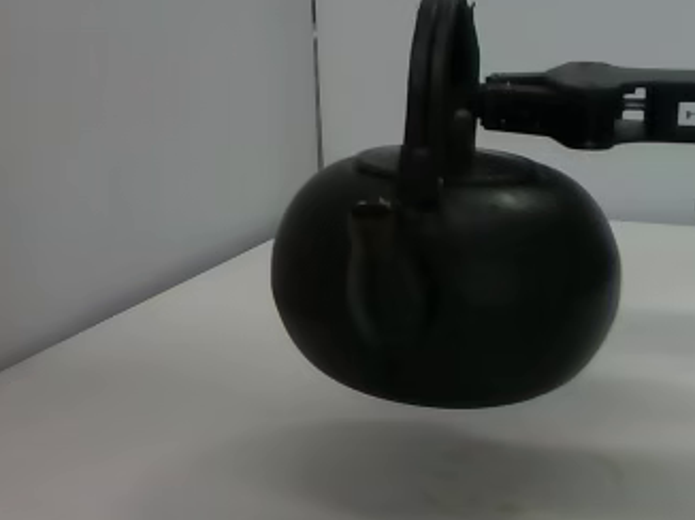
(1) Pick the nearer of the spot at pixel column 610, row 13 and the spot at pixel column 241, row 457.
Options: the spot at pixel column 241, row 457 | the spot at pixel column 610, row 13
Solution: the spot at pixel column 241, row 457
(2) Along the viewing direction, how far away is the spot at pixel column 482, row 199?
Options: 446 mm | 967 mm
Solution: 446 mm
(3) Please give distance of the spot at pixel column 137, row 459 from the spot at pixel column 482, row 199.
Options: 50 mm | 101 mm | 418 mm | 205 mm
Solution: 205 mm
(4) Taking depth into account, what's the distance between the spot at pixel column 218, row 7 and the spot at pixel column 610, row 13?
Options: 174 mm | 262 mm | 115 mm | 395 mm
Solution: 262 mm
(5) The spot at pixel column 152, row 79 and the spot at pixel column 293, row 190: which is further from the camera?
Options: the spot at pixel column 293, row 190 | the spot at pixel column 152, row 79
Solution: the spot at pixel column 293, row 190
